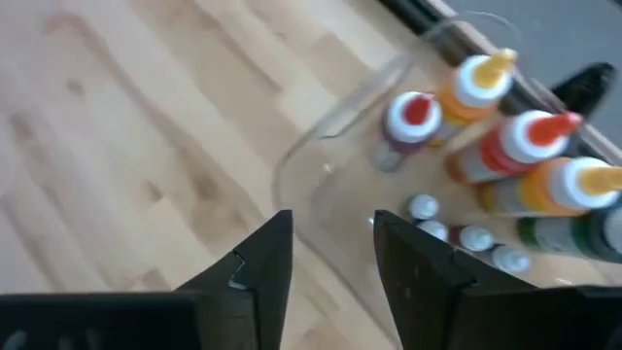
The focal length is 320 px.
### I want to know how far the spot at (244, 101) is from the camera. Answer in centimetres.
Depth: 29.7 cm.

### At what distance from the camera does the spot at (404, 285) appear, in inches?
Depth: 3.3 in.

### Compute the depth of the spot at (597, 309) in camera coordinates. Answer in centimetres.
Roughly 3.5 cm.

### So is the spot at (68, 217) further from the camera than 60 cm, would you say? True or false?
False

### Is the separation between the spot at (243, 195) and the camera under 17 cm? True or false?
False

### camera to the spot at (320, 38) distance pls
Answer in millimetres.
That's 300 mm.

